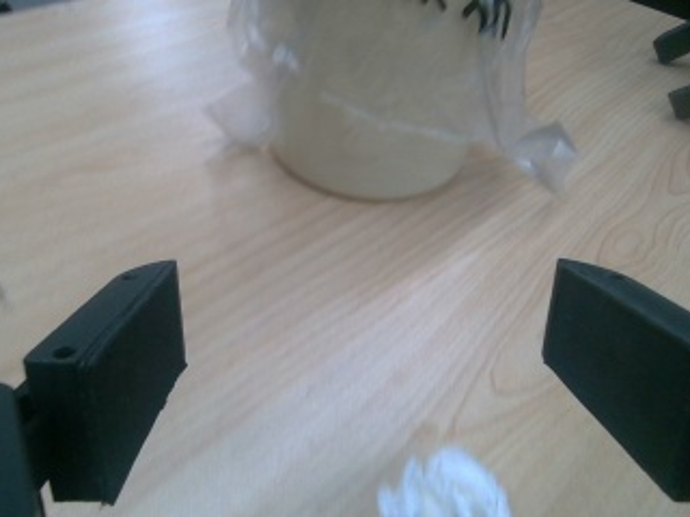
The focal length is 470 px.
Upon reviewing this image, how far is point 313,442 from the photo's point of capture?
176 millimetres

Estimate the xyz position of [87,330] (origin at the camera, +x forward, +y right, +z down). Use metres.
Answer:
(0.067, -0.038, 0.011)

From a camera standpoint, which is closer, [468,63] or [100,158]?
[468,63]

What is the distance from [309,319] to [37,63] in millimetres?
298

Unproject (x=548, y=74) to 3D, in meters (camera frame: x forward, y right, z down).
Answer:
(0.390, 0.165, -0.150)

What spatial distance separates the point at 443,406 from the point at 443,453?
1.9 centimetres

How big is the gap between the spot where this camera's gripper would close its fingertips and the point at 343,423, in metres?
0.088

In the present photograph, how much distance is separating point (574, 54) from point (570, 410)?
344mm

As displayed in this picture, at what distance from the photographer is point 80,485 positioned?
0.212 ft

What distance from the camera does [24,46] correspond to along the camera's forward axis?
0.343 metres

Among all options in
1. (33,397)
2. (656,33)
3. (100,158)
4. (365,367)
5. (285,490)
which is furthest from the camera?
(656,33)

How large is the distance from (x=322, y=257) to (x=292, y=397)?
0.075m

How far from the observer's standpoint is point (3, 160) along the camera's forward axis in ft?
0.848

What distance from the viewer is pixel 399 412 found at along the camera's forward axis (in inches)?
7.39

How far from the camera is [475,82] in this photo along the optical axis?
0.205 meters

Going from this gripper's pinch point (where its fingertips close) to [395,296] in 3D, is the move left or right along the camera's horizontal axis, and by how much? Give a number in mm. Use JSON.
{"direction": "right", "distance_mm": 21}

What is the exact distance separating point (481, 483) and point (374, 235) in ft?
0.412

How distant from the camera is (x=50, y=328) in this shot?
193 mm

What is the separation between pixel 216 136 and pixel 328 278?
0.431 feet

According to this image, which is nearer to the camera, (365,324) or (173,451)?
(173,451)

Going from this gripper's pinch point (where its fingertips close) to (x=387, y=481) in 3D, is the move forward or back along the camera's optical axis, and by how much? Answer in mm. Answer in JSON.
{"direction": "forward", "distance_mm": 57}

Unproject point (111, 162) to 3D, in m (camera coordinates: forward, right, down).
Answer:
(0.266, -0.138, -0.056)

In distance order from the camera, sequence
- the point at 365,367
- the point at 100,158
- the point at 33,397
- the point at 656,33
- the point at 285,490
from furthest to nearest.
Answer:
the point at 656,33 → the point at 100,158 → the point at 365,367 → the point at 285,490 → the point at 33,397

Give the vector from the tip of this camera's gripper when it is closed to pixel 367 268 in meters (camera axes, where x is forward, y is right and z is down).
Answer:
(0.120, 0.009, -0.003)

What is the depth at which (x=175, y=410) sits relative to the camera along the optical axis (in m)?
0.177

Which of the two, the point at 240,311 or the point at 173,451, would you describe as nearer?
the point at 173,451

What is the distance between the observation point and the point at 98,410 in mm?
63
